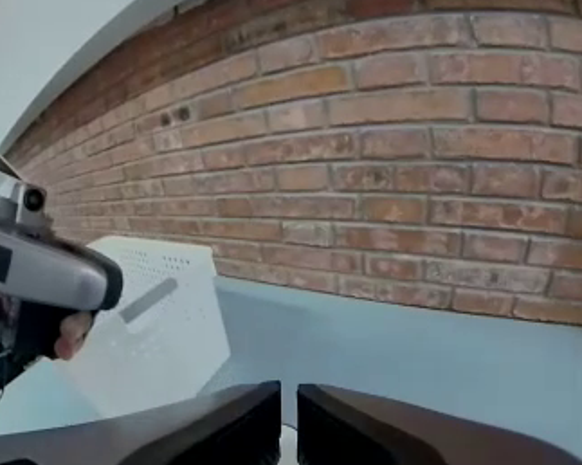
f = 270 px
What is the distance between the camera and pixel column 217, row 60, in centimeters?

51.2 centimeters

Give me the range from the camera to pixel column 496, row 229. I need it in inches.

16.0 inches

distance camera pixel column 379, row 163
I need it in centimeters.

46.0 centimeters

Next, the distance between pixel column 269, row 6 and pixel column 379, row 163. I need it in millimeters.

354 millimeters

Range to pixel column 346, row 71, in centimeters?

42.4 centimeters

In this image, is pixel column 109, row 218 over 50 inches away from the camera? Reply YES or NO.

NO

